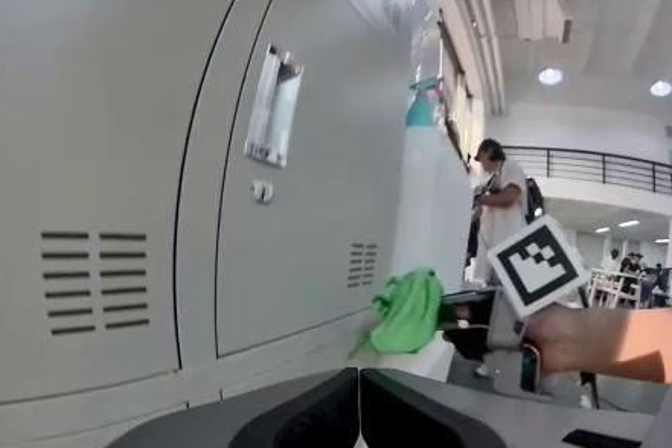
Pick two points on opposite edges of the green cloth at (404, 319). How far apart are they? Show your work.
True span ≈ 9.3 cm
Edge pixels: (399, 352), (412, 271)
Apparent span = √((412 - 399)² + (352 - 271)²) = 82 px
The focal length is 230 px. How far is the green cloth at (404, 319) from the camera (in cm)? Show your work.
Depth = focal length × true span / apparent span = 230 × 9.3 / 82 = 26.1 cm
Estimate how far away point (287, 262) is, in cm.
22.2
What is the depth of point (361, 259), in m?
0.333
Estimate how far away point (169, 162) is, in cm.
12.2
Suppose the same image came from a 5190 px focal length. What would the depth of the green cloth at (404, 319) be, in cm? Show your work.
Depth = focal length × true span / apparent span = 5190 × 9.3 / 82 = 588.6 cm
